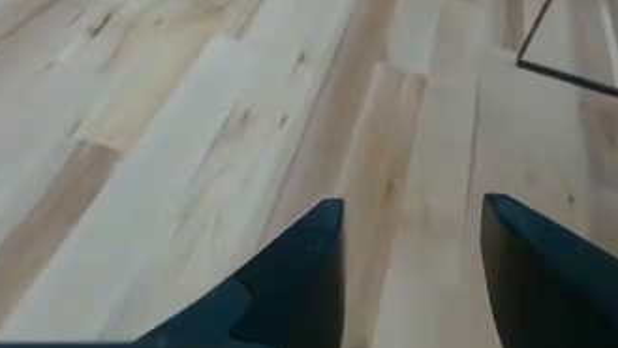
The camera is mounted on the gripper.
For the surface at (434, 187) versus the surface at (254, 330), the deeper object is the surface at (434, 187).
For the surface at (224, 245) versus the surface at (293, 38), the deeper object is the surface at (293, 38).
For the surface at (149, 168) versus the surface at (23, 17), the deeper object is the surface at (23, 17).
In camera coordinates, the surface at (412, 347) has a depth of 33.8 cm.
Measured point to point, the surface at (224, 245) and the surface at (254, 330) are 30.2 cm apart.
